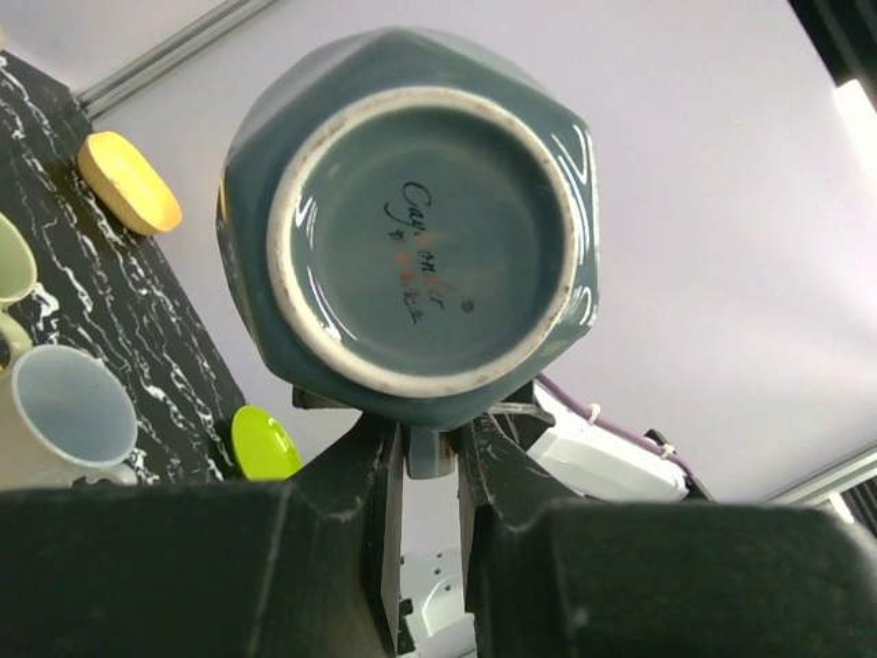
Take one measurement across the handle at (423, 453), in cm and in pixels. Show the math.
True size: about 1.0 cm
Edges: (407, 453), (451, 453)
Apparent size = 451 - 407 = 44 px
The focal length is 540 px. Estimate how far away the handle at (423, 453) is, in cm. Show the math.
Depth = focal length * true size / apparent size = 540 * 1.0 / 44 = 12.3 cm
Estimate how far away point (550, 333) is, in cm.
8.5
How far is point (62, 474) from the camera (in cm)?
31.2
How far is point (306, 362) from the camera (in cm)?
8.4
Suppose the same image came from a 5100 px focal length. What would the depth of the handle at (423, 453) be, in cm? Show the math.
Depth = focal length * true size / apparent size = 5100 * 1.0 / 44 = 115.9 cm
